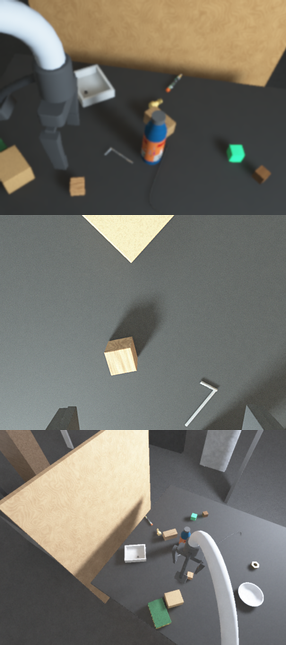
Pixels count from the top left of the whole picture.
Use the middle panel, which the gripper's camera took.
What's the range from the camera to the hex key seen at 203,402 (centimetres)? 26 cm
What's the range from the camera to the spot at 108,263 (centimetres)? 21 cm
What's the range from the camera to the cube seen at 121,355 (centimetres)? 21 cm
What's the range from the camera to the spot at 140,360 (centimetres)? 25 cm
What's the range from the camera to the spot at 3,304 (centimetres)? 22 cm
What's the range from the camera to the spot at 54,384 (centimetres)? 26 cm
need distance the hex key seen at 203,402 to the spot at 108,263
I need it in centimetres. 20 cm
